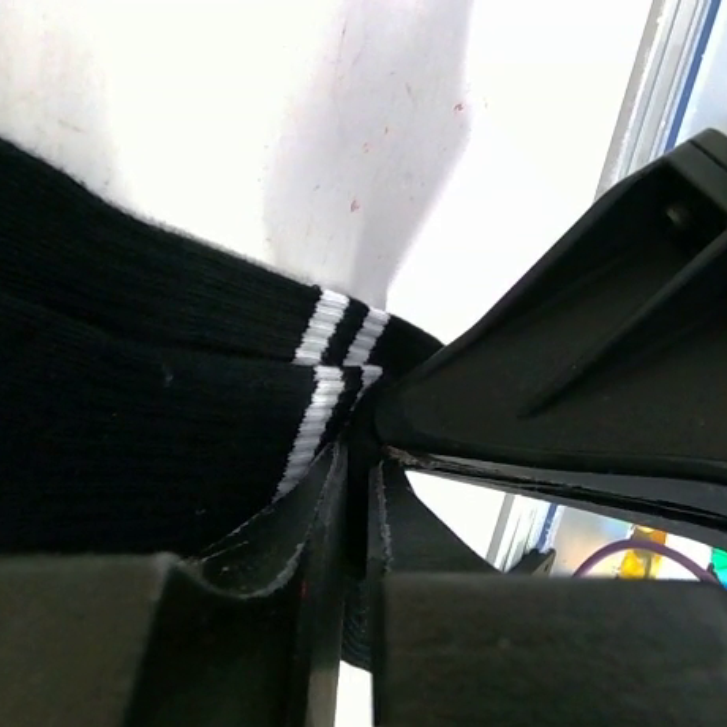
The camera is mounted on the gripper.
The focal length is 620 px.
With the gripper as reference, the black sock at pixel column 76, row 411 sits to the left.
